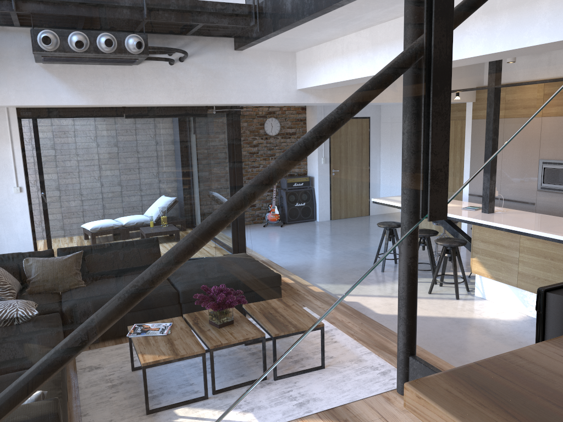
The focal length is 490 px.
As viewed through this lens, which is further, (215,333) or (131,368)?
(215,333)

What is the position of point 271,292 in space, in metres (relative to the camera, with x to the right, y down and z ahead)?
(-0.01, 0.08, 0.50)

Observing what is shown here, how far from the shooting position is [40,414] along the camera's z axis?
1.39 feet

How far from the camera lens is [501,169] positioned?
709cm

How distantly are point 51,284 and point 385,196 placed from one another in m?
0.35

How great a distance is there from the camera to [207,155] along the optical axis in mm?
452

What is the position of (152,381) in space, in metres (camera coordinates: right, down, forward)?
(-0.12, 0.15, 0.46)

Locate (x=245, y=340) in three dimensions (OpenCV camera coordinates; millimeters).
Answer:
(-37, 125, 499)

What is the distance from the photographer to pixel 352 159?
0.52 metres

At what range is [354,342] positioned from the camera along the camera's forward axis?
4.00 meters

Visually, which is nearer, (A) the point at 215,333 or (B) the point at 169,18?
(B) the point at 169,18

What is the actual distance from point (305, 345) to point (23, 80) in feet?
12.4

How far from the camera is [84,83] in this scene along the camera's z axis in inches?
15.7

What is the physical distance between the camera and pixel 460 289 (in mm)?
5784

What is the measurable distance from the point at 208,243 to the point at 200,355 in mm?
113

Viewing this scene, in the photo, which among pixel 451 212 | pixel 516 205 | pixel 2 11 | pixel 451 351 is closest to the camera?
pixel 2 11

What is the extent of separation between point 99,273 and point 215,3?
0.26 metres

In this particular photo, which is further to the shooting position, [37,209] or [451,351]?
[451,351]

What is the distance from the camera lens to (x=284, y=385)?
336 centimetres

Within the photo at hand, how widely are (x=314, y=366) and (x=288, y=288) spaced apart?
129 inches

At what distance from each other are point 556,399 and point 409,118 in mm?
323

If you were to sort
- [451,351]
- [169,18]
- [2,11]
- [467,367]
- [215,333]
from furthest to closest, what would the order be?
[451,351]
[467,367]
[215,333]
[169,18]
[2,11]

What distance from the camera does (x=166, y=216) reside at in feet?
1.46
